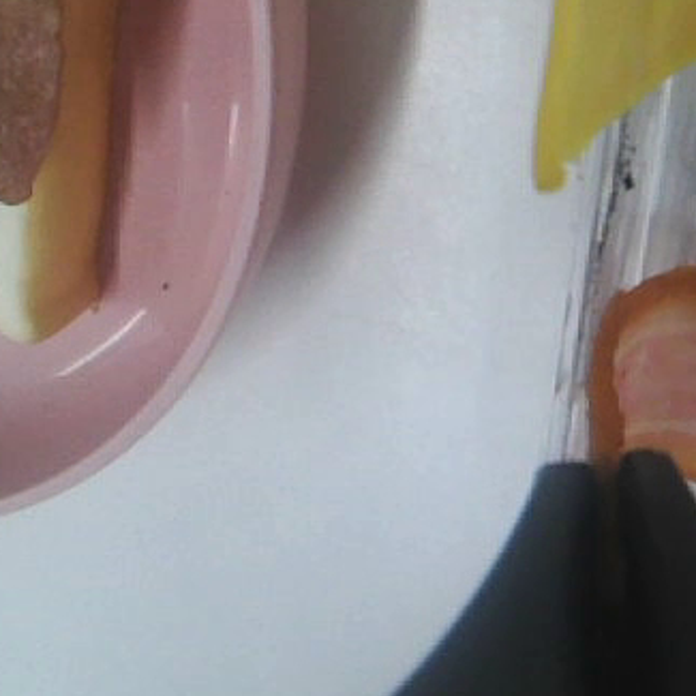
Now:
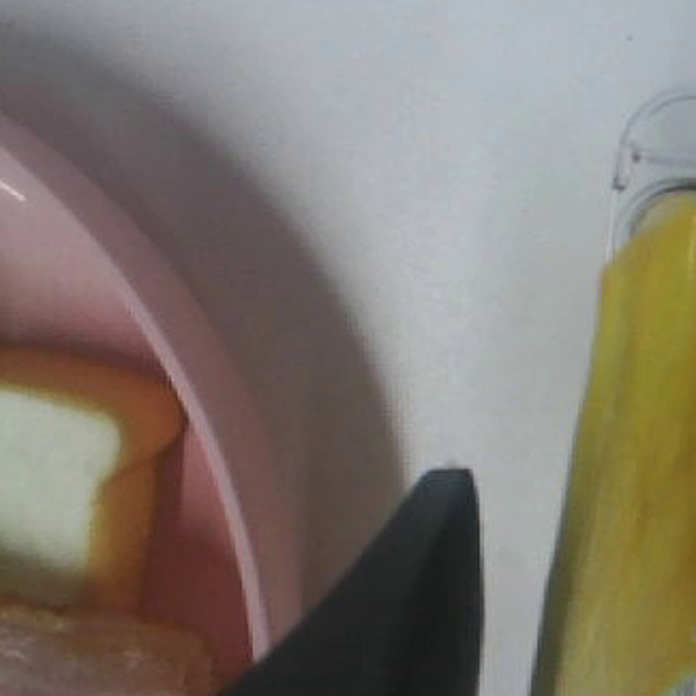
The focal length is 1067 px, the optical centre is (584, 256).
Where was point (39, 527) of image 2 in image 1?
out of view
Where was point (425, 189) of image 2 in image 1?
out of view
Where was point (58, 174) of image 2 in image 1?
out of view
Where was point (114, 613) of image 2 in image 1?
out of view
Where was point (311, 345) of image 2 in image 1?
out of view
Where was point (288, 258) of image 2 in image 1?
out of view
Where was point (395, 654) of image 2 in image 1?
on the gripper
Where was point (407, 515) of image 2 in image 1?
on the gripper
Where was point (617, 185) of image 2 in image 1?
out of view
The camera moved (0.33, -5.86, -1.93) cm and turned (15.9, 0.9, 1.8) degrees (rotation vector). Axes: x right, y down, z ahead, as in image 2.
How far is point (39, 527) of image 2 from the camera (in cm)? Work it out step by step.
In image 1: out of view, so can't triangulate
Depth by eye: about 18.4 cm
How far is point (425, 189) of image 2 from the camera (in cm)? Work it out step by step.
In image 1: out of view, so can't triangulate
Depth by eye: about 19.5 cm
